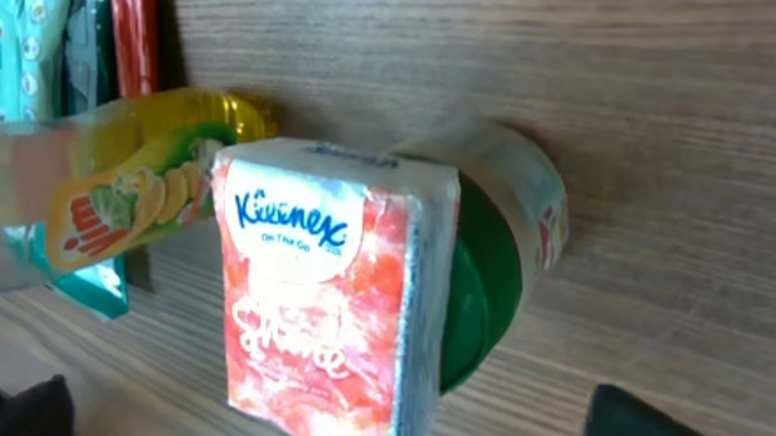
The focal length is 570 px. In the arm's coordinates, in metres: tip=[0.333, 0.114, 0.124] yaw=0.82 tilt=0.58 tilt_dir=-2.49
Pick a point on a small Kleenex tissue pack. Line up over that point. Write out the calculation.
Small Kleenex tissue pack: at (336, 215)
Going straight down, the gripper lands at: (409, 327)
Gap right in the image ~ -0.017 m
Gap up in the image ~ 0.023 m
Image right, in the arm's axes = (cos(yaw), sin(yaw)) = (cos(0.82), sin(0.82)) = (0.682, 0.731)
Image up, in the arm's axes = (-sin(yaw), cos(yaw)) = (-0.731, 0.682)
Move = gap right * image right + gap up * image up = -0.017 * (0.682, 0.731) + 0.023 * (-0.731, 0.682) = (-0.028, 0.003) m
Goal = tip + move = (0.333, 0.114) + (-0.028, 0.003) = (0.305, 0.117) m
Length of the move = sqrt((-0.028)**2 + 0.003**2) = 0.028 m
Lined up before the move (within 0.02 m)? 0.028 >= 0.02, so no
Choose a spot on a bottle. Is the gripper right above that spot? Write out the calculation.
Bottle: at (39, 197)
Going straight down, the gripper lands at: (409, 327)
Gap right in the image ~ -0.131 m
Gap up in the image ~ 0.005 m
Image right, in the arm's axes = (cos(yaw), sin(yaw)) = (cos(0.82), sin(0.82)) = (0.682, 0.731)
Image up, in the arm's axes = (-sin(yaw), cos(yaw)) = (-0.731, 0.682)
Move = gap right * image right + gap up * image up = -0.131 * (0.682, 0.731) + 0.005 * (-0.731, 0.682) = (-0.093, -0.092) m
Goal = tip + move = (0.333, 0.114) + (-0.093, -0.092) = (0.240, 0.022) m
Length of the move = sqrt((-0.093)**2 + (-0.092)**2) = 0.131 m
Lined up (within 0.02 m)? 0.131 >= 0.02, so no
